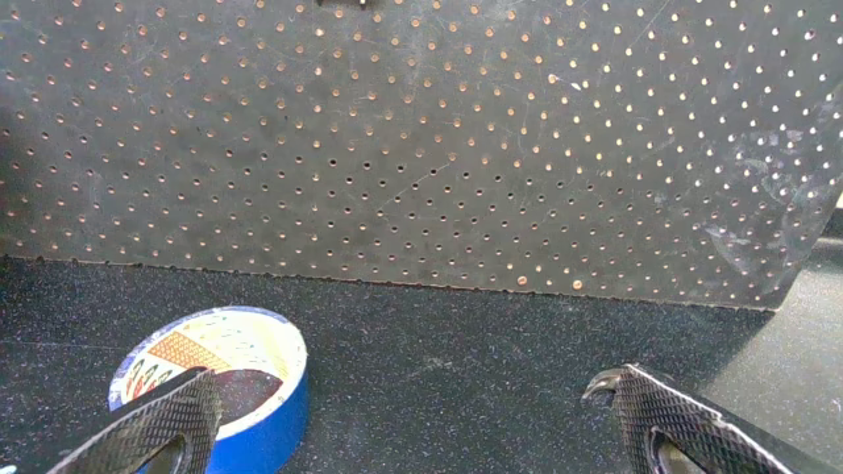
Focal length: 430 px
Going by the picture, should the tape roll near (241, 341) be shifted right or left to make it less off-centre?
A: right B: left
A: right
Judging by the camera image, is 'the gripper is not to the right of the tape roll near (241, 341)' true or false?
A: true B: false
B: false
If only the right half of the picture were kept, would the part of the pegboard near (574, 146) be cropped out?
A: no B: yes
A: no
